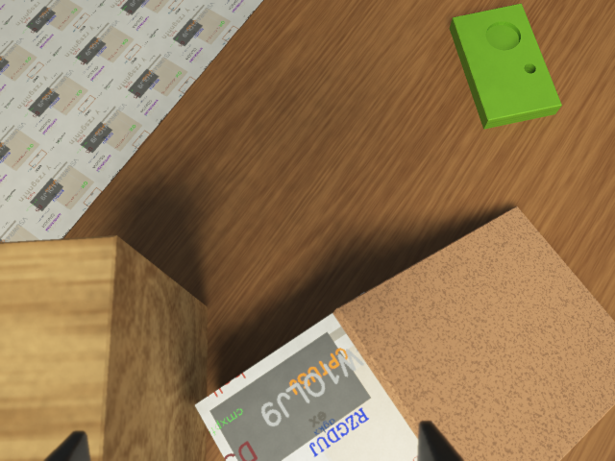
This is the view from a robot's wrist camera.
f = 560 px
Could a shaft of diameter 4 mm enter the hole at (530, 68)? Yes.
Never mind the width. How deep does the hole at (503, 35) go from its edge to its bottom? Approximately 3 mm.
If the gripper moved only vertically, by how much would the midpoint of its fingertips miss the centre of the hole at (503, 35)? Approximately 249 mm.
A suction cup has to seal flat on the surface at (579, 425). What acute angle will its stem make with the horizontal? Approximately 66 deg.
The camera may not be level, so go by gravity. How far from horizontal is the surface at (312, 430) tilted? Approximately 0 deg.
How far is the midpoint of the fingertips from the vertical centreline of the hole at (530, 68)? Approximately 236 mm.
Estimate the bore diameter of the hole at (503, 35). Approximately 20 mm.
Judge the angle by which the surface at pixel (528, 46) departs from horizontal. Approximately 0 deg.
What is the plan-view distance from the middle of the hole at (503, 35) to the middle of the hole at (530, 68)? Approximately 26 mm.
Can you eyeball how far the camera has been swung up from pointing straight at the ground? Approximately 18 deg.
